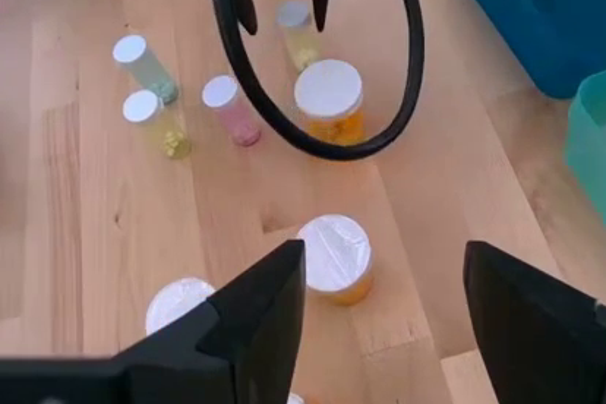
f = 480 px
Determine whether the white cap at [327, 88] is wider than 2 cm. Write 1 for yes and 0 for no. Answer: 1
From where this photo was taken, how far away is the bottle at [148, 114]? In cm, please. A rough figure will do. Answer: Approximately 33 cm
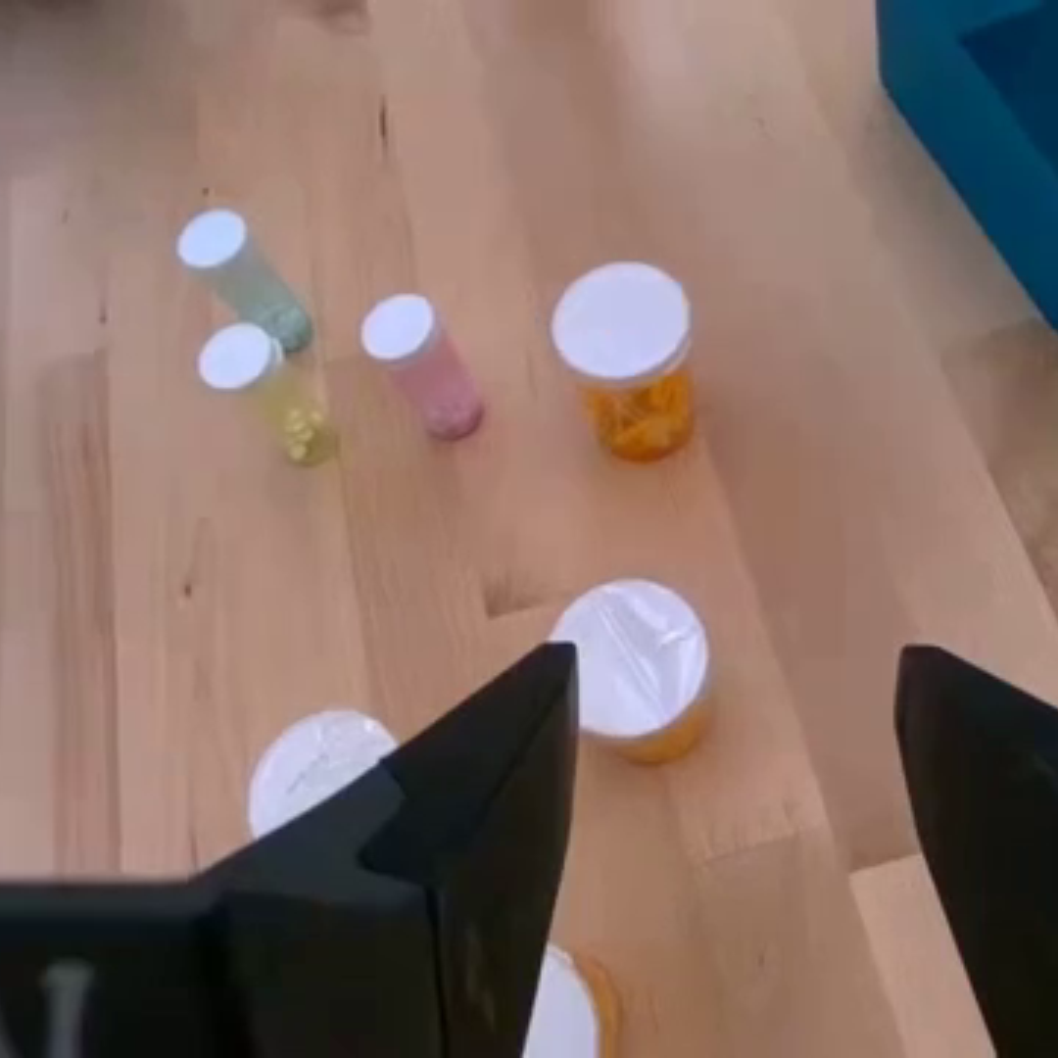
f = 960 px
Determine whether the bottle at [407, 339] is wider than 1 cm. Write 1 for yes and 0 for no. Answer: 1
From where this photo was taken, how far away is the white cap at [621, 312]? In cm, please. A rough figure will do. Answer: Approximately 31 cm
